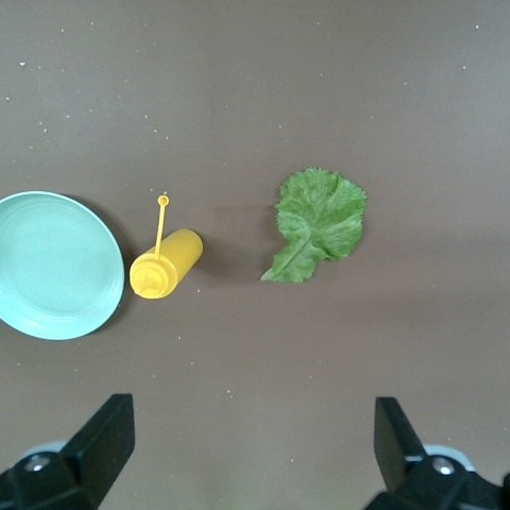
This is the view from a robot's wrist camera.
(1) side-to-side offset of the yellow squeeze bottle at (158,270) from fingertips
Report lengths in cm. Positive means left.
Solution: 11.0
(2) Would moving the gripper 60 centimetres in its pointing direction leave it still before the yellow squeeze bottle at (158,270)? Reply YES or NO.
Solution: NO
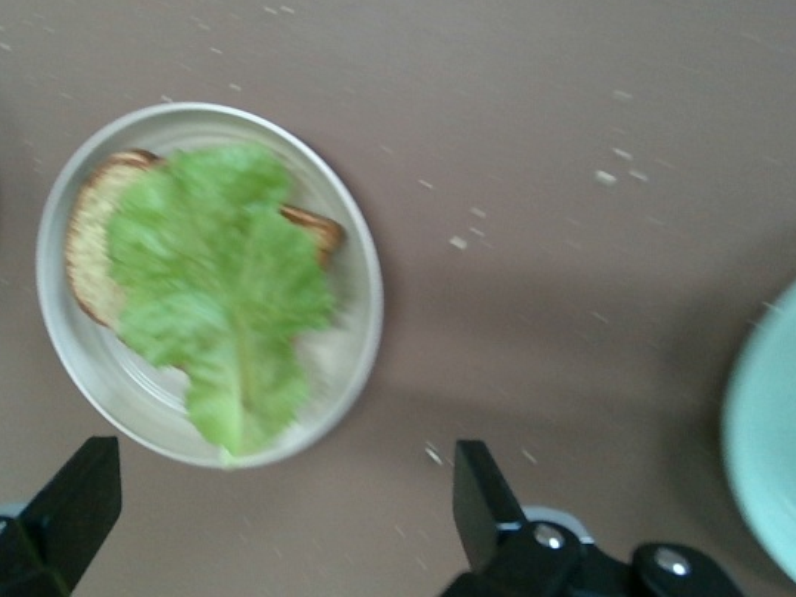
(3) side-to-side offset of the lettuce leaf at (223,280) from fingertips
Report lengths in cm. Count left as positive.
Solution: 4.3
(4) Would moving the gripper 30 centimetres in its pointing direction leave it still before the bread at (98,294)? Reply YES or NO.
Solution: NO
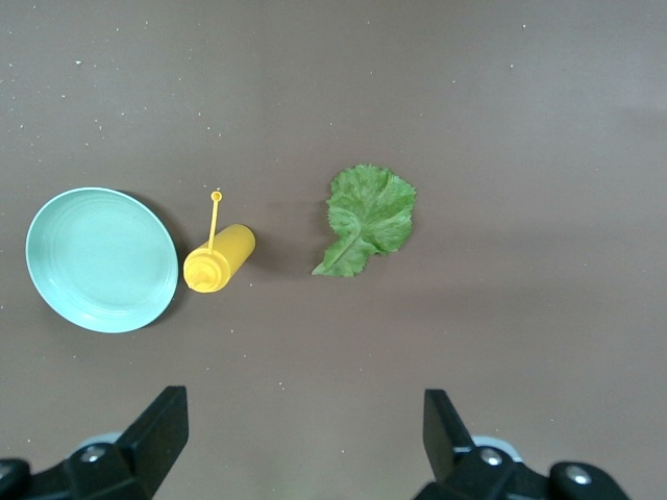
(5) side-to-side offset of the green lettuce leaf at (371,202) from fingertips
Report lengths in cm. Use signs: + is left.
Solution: -6.0
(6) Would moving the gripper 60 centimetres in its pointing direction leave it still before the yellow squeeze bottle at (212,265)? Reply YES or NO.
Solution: NO
